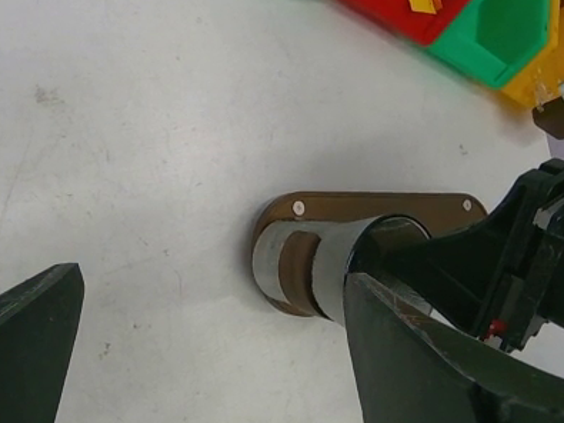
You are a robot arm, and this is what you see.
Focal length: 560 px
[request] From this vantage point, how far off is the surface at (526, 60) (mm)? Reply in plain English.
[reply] That's 612 millimeters.
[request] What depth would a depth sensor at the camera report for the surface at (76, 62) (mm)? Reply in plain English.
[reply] Somewhere near 375 millimeters.
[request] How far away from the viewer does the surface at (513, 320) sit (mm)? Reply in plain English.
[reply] Maybe 305 millimeters.
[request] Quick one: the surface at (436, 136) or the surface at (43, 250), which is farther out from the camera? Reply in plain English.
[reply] The surface at (436, 136) is more distant.
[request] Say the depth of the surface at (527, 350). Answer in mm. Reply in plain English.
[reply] Roughly 691 millimeters.
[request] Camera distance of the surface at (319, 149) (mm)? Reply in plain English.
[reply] 508 millimeters.
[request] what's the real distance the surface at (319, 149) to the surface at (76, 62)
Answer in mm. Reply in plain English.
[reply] roughly 224 millimeters
